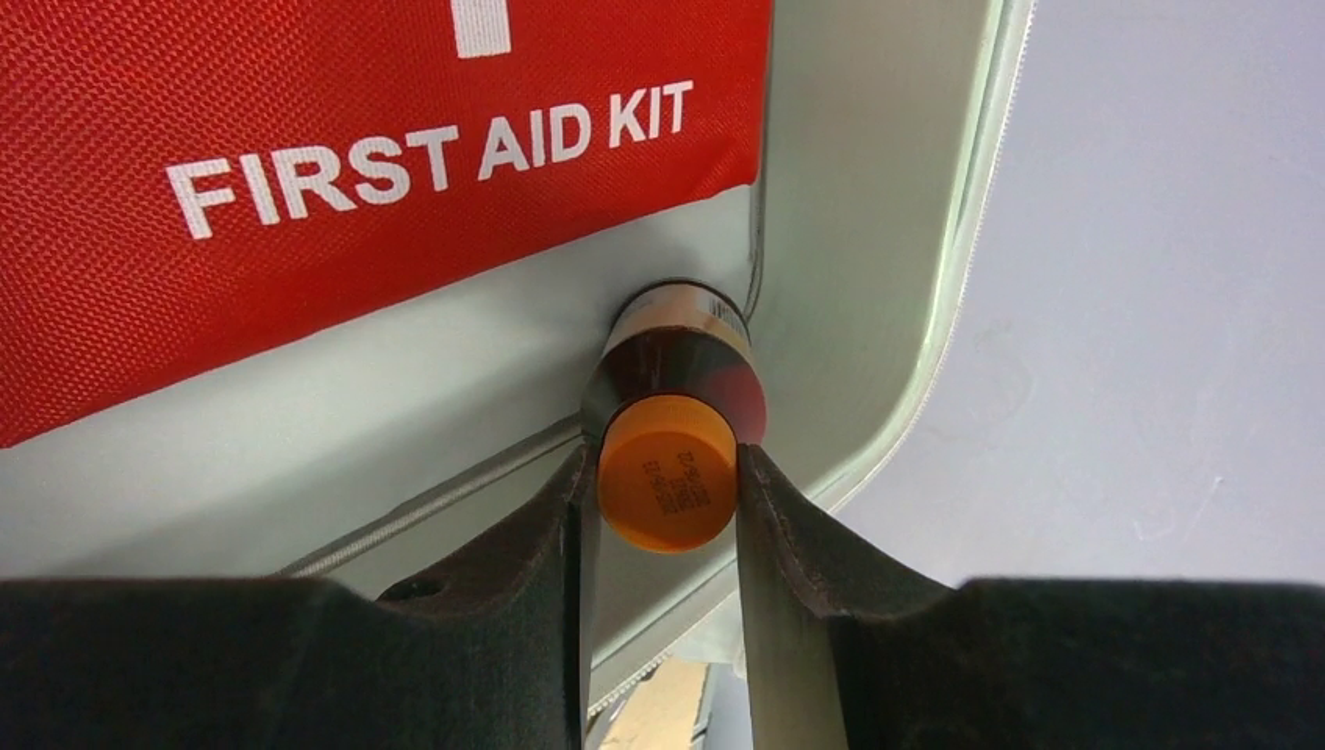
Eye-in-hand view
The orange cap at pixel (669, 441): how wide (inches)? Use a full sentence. In reality, the orange cap at pixel (669, 441) is 1.0 in wide.
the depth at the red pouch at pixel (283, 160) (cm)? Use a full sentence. Along the camera's viewing axis, the red pouch at pixel (283, 160) is 11.9 cm out.
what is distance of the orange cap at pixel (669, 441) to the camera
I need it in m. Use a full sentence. The orange cap at pixel (669, 441) sits 0.123 m from the camera.
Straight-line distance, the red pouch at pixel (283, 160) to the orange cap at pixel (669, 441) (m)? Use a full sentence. From the red pouch at pixel (283, 160) to the orange cap at pixel (669, 441) it is 0.085 m.
